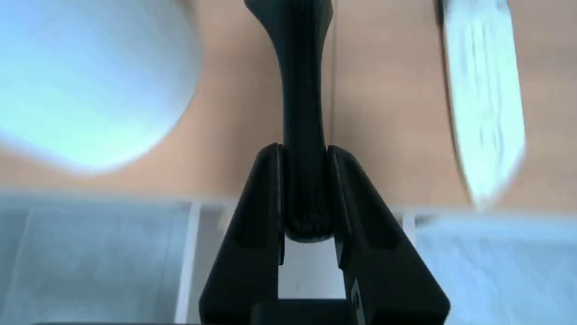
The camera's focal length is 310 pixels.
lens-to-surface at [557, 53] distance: 25.3 cm
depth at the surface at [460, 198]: 23.2 cm
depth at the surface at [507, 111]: 23.4 cm
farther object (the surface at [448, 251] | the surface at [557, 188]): the surface at [448, 251]
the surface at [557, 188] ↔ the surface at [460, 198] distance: 7.1 cm
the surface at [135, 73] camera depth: 19.2 cm
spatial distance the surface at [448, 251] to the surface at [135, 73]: 98.0 cm
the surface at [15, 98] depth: 16.3 cm
